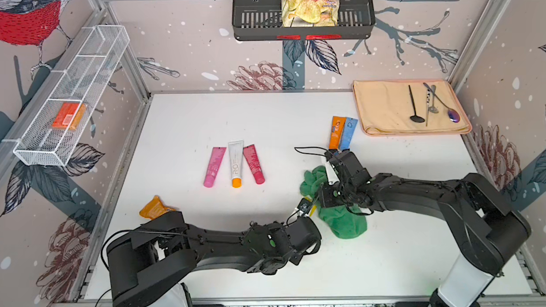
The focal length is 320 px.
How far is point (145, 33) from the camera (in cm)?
109.1
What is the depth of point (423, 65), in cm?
122.8
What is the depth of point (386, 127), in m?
1.112
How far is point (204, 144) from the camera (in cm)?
107.8
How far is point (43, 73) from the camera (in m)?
0.769
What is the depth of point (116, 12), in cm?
101.7
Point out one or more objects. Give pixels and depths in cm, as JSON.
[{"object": "magenta toothpaste tube", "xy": [218, 153], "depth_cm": 105.5}, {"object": "white toothpaste tube", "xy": [235, 148], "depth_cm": 105.7}, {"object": "red pink toothpaste tube", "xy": [250, 151], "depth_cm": 105.1}, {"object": "pink tray", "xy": [417, 107], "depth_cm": 118.1}, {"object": "iridescent purple spoon", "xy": [454, 116], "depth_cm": 114.0}, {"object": "beige folded cloth", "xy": [384, 107], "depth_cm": 118.3}]
